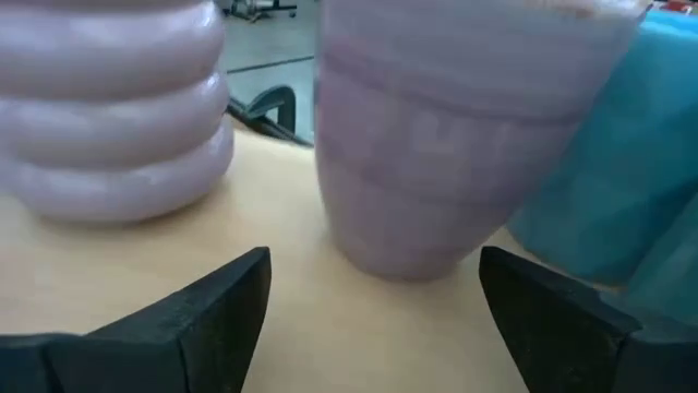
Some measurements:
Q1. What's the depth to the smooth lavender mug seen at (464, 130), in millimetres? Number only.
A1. 89

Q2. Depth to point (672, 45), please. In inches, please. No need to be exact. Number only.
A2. 4

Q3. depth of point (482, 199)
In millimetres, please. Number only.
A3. 105

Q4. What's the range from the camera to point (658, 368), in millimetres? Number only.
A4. 53

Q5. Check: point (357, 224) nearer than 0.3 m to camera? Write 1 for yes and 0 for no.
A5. 1

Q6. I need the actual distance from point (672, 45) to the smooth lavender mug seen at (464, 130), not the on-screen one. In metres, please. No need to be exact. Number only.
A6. 0.07

